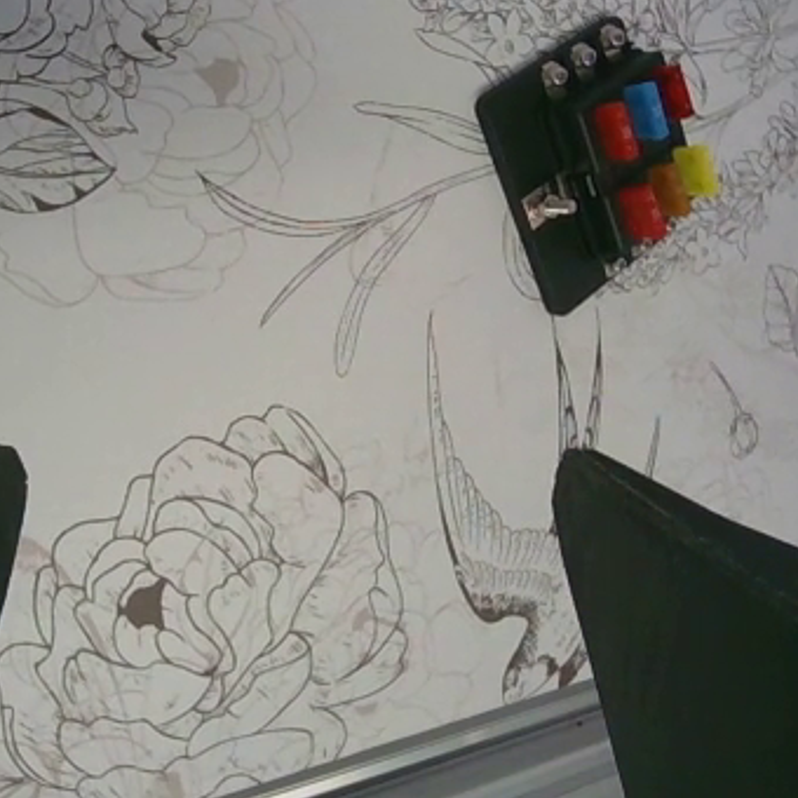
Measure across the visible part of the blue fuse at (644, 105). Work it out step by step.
True span ≈ 1.8 cm
Opposite edges: (639, 86), (655, 140)
Span in pixels = √((655 - 639)² + (140 - 86)²) = 56 px
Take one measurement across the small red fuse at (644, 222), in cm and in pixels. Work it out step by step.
True span ≈ 2.2 cm
Opposite edges: (628, 185), (653, 243)
Span in pixels = √((653 - 628)² + (243 - 185)²) = 63 px
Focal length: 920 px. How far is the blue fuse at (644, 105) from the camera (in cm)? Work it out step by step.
Depth = focal length · true span / span in pixels = 920 · 1.8 / 56 = 29.6 cm
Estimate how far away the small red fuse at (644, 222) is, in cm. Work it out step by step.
Depth = focal length · true span / span in pixels = 920 · 2.2 / 63 = 32.1 cm
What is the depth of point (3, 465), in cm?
14.1
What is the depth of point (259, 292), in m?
0.274
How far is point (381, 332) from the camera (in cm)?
29.9
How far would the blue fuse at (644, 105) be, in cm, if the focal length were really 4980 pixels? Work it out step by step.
Depth = focal length · true span / span in pixels = 4980 · 1.8 / 56 = 160.1 cm
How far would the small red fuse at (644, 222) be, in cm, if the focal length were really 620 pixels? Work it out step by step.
Depth = focal length · true span / span in pixels = 620 · 2.2 / 63 = 21.7 cm
